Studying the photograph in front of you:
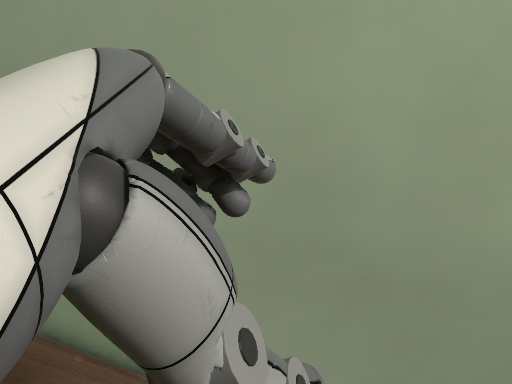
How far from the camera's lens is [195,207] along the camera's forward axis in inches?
3.83

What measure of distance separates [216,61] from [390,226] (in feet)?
0.90

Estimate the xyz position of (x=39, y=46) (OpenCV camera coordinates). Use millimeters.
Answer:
(-202, -136, 429)

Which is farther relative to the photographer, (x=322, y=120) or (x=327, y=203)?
(x=327, y=203)

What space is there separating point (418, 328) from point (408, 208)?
18.8 cm

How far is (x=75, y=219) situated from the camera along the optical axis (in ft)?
0.25

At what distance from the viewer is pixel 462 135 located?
1.618ft

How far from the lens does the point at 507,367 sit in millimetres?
656

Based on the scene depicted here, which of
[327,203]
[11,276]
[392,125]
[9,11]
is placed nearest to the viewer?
[11,276]

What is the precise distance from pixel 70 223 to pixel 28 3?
41.7 cm

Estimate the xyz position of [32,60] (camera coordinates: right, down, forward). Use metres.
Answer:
(-0.211, -0.124, 0.434)

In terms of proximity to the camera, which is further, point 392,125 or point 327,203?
point 327,203

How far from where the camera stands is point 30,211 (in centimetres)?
6.7

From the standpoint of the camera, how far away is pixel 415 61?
0.46 m

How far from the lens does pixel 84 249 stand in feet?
0.27

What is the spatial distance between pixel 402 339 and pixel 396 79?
35.4 cm

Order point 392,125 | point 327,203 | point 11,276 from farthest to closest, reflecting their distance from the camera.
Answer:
1. point 327,203
2. point 392,125
3. point 11,276

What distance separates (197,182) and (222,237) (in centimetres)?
32.4

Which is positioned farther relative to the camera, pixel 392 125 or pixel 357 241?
pixel 357 241

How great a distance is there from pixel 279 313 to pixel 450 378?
0.926ft

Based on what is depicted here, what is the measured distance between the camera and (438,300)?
59.4 centimetres

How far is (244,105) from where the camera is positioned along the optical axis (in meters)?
0.47

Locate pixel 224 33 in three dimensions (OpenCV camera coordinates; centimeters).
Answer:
(-3.0, -14.9, 43.3)
